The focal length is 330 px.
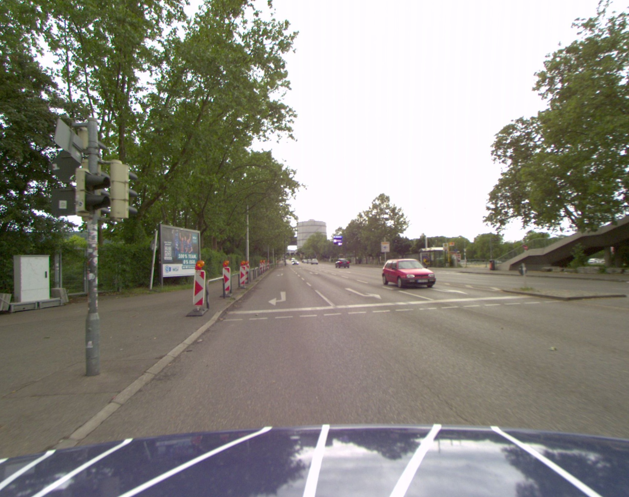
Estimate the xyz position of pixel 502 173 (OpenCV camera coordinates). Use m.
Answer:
(20.30, -7.98, 34.99)

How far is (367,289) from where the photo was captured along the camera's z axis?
17318mm

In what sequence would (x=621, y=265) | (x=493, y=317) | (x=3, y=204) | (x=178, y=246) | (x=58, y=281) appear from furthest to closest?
(x=621, y=265), (x=178, y=246), (x=58, y=281), (x=3, y=204), (x=493, y=317)

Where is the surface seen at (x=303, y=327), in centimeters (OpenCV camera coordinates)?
(-26, 201, 826)

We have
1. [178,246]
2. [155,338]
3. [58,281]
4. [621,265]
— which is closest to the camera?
[155,338]

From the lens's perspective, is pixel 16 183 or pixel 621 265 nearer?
pixel 16 183

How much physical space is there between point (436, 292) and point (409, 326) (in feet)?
24.1

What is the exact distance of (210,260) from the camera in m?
26.8

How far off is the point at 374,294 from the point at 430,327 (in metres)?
7.13

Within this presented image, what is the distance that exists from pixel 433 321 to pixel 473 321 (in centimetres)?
100

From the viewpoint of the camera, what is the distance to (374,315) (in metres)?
9.55

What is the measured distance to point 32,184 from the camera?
12.9m

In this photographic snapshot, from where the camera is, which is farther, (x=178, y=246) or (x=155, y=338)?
(x=178, y=246)

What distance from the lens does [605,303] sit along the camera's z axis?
9.82 metres

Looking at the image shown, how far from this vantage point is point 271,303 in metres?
13.1

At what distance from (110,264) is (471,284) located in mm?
18506

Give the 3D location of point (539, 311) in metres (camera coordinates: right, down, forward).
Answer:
(6.40, 1.81, 9.03)

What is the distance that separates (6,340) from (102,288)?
8387 millimetres

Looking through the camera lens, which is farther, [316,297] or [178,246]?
[178,246]

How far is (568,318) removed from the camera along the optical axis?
795 cm

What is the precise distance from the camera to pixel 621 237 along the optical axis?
23.8 meters

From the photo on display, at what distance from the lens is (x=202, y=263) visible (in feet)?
81.4

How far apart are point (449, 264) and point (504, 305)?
34.5m
